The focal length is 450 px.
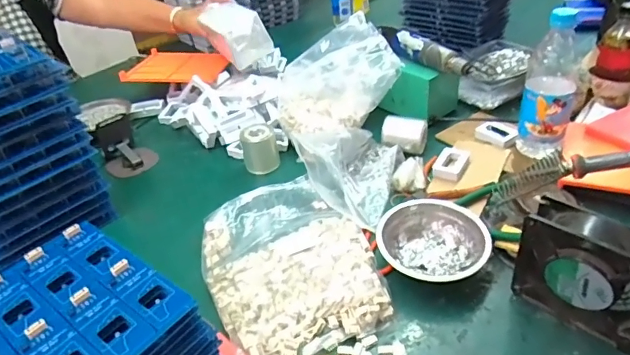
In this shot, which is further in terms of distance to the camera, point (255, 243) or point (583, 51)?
point (583, 51)

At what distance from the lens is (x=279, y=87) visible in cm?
85.4

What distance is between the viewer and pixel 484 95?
0.838m

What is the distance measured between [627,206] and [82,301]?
0.634 meters

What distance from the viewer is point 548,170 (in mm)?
528

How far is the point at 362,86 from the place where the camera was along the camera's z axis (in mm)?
813

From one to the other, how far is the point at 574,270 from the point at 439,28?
73.2 cm

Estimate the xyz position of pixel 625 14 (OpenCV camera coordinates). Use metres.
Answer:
(0.516, -0.271, 0.756)

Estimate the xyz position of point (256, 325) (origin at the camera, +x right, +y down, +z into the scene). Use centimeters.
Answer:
(-6.2, 15.7, 48.1)

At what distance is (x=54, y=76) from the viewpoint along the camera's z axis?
0.602 meters

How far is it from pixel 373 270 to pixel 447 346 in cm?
11.5

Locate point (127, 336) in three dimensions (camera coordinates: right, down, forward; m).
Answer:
(-0.156, 0.132, 0.377)

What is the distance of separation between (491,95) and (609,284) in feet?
1.642

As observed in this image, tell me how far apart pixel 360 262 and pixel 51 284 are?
325 mm

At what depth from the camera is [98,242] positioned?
0.475m

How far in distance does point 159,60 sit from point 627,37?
0.938 meters

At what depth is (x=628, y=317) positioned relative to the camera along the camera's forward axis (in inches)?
17.20

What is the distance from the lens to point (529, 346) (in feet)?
1.499

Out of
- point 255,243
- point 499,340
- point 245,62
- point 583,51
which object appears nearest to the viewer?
point 499,340

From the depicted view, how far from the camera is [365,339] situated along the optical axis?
478 mm

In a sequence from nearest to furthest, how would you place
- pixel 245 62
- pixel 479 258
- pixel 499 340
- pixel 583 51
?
pixel 499 340 < pixel 479 258 < pixel 245 62 < pixel 583 51

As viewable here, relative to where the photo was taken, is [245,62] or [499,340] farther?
[245,62]

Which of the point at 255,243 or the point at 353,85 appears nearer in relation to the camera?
the point at 255,243
